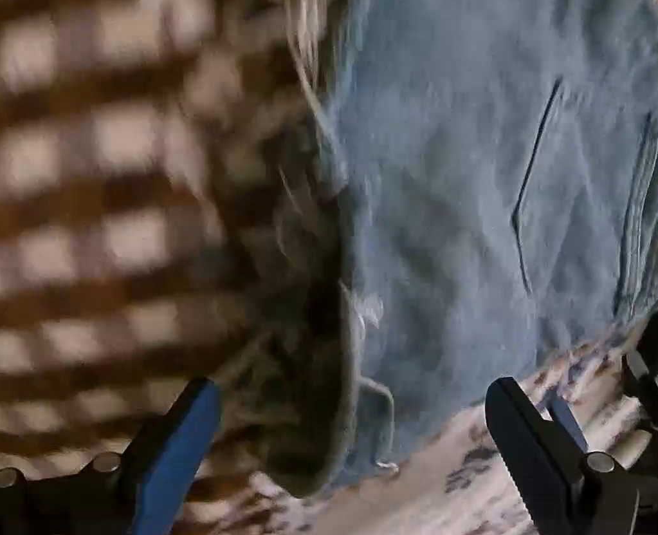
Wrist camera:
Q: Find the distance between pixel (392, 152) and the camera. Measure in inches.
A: 4.5
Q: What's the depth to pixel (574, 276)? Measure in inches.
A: 7.3
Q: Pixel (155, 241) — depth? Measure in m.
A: 0.105
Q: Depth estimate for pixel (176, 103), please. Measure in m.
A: 0.092
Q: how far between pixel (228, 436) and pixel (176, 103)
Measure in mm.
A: 129
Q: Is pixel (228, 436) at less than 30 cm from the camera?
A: Yes
